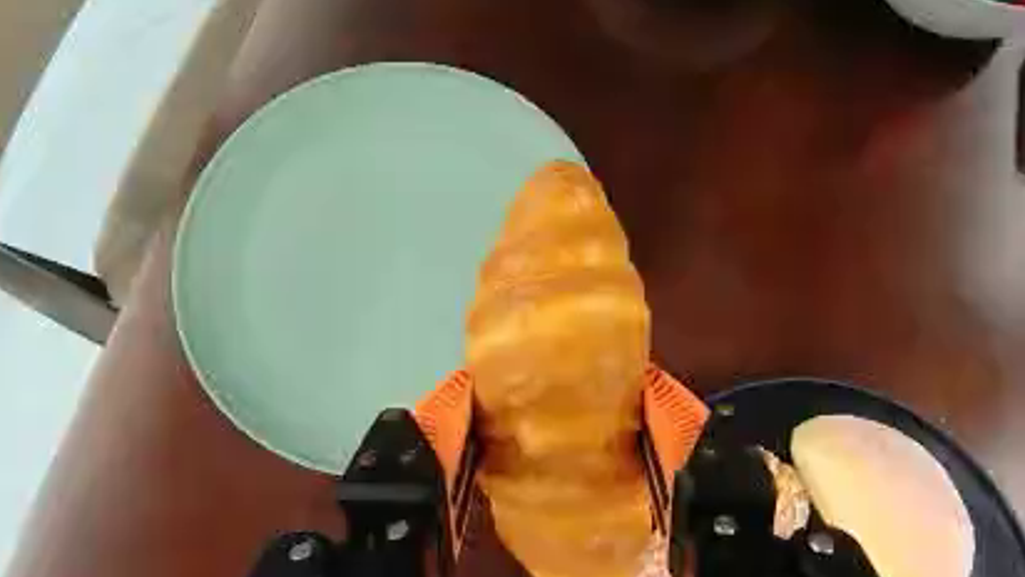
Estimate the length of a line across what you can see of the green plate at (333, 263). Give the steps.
Real span ~ 25.4 cm
Edge pixels: (240, 426), (446, 68)
Span in pixels = sqrt((446 - 240)**2 + (426 - 68)**2) = 413 px
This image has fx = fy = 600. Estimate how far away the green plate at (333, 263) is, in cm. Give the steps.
Depth = focal length * real span / span in pixels = 600 * 25.4 / 413 = 36.9 cm
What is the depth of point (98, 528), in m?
0.33
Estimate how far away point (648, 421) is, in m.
0.17
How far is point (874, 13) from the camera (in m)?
0.43
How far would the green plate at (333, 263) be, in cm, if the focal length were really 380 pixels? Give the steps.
Depth = focal length * real span / span in pixels = 380 * 25.4 / 413 = 23.4 cm
